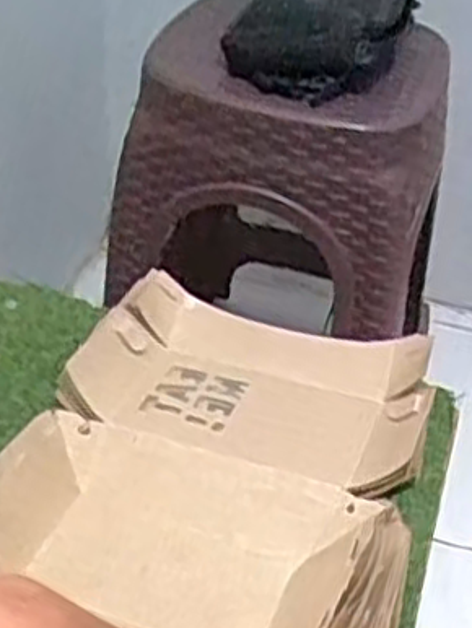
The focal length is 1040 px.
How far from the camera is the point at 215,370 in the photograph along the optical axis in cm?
64.1

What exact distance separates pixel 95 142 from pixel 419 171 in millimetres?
799

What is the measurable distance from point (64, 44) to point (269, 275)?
17.84 inches

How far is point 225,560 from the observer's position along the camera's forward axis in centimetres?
52.1

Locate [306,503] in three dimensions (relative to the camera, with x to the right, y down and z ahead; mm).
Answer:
(37, 100, 545)

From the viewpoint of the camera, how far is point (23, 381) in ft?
2.149

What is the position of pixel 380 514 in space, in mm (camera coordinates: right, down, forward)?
(74, 103, 527)

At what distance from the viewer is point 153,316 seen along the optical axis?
2.167 ft

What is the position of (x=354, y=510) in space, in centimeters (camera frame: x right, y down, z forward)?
(6.2, 10.3, 53.6)

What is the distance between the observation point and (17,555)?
0.490m

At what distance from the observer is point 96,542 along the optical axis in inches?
20.64

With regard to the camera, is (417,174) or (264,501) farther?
(417,174)

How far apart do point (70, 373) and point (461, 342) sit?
0.909 metres

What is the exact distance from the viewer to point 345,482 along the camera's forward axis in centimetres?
55.4

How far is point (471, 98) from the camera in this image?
124.9cm

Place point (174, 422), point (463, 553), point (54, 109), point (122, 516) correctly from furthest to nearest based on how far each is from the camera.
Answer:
point (54, 109)
point (463, 553)
point (174, 422)
point (122, 516)

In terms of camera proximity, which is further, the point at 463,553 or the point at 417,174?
the point at 463,553

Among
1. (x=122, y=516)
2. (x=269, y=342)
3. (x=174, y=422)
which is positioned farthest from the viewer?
(x=269, y=342)

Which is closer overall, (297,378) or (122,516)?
(122,516)

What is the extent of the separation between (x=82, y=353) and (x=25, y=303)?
130 mm

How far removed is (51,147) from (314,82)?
0.813m

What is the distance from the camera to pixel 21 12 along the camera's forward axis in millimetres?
1532

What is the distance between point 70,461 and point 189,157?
480 mm
